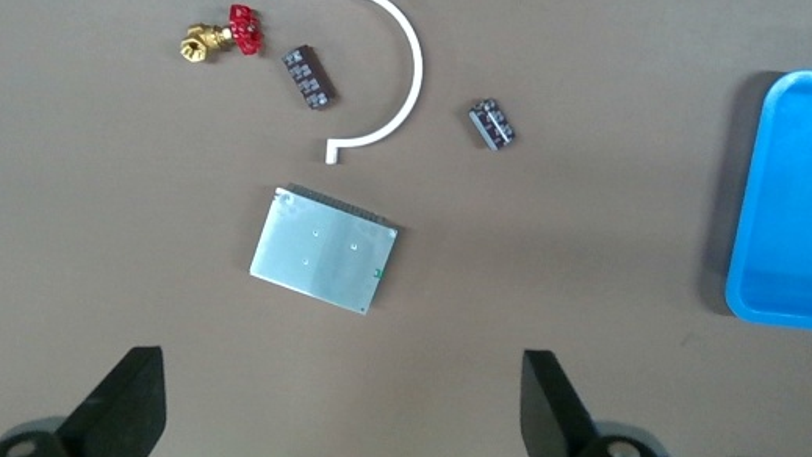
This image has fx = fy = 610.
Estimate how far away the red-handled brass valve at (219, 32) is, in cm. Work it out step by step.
Real size ≈ 7.4 cm
Opposite edges: (184, 38), (259, 27)
Size in the image = √((259 − 184)² + (38 − 27)²) = 76 px
Distance from the camera = focal length × real size ÷ size in the image = 610 × 7.4 ÷ 76 = 59.4 cm
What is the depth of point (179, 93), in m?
0.641
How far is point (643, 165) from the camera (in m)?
0.636
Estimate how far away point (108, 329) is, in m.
0.686
